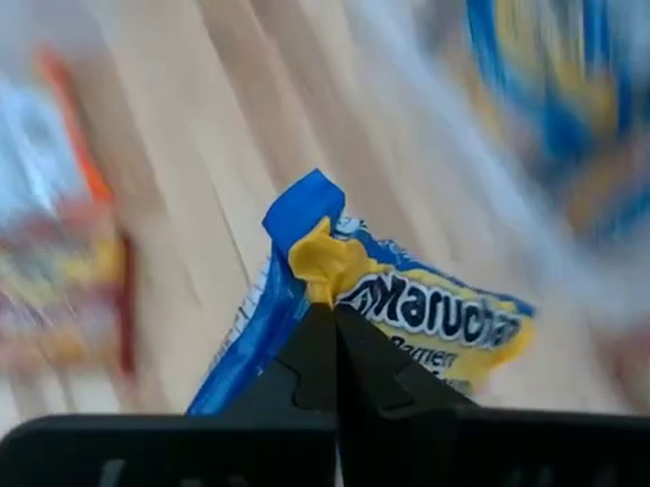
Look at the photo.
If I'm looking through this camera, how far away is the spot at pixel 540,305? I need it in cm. Roughly 31.8 centimeters.
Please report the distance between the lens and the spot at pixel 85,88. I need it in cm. Roughly 39.9 centimeters.
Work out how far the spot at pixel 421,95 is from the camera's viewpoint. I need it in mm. Roughly 359 millimeters.
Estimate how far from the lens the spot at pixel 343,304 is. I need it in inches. Roughly 4.1 inches.
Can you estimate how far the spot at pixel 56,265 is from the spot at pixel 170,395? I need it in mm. Roughly 148 millimeters.
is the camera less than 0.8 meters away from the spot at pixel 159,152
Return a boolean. True
